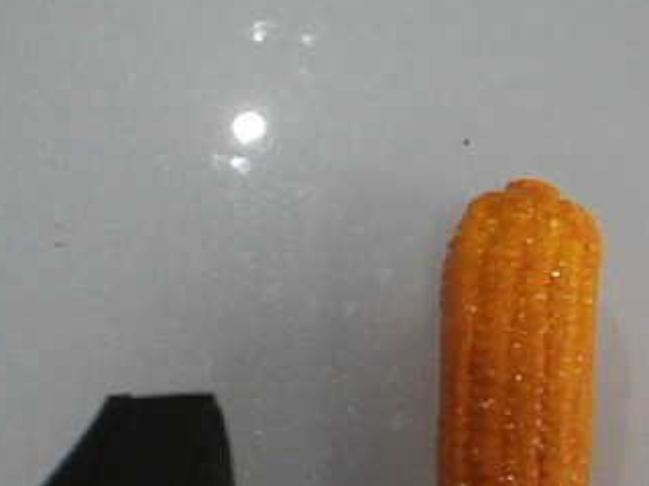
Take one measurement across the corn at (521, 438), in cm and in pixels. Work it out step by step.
True size ~ 4.0 cm
Endpoints: (438, 435), (590, 442)
Size in pixels = sqrt((590 - 438)**2 + (442 - 435)**2) = 152 px
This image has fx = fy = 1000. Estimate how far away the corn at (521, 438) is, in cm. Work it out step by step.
Depth = focal length * true size / size in pixels = 1000 * 4.0 / 152 = 26.3 cm
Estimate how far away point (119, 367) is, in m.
0.314
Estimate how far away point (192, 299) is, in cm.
32.4
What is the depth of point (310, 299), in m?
0.323
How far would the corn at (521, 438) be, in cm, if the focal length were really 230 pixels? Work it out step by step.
Depth = focal length * true size / size in pixels = 230 * 4.0 / 152 = 6.1 cm
